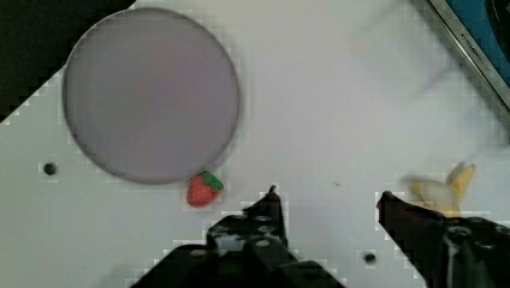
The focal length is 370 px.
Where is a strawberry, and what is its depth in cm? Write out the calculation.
Position in the image: (203, 190)
Endpoints: (188, 203), (215, 176)
Span in the image = √((215 − 188)² + (203 − 176)²) = 38 px
Actual span ≈ 5.3 cm
Distance = focal length × actual span / span in the image = 370 × 5.3 / 38 = 51.6 cm
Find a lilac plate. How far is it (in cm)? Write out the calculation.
Position in the image: (150, 93)
Endpoints: (63, 95), (238, 95)
Span in the image = 238 − 63 = 175 px
Actual span ≈ 23.5 cm
Distance = focal length × actual span / span in the image = 370 × 23.5 / 175 = 49.7 cm
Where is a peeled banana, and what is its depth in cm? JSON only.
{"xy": [445, 191], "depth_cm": 52.2}
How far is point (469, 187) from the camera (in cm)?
52.7
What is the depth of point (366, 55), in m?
0.534
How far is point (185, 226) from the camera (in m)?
0.528
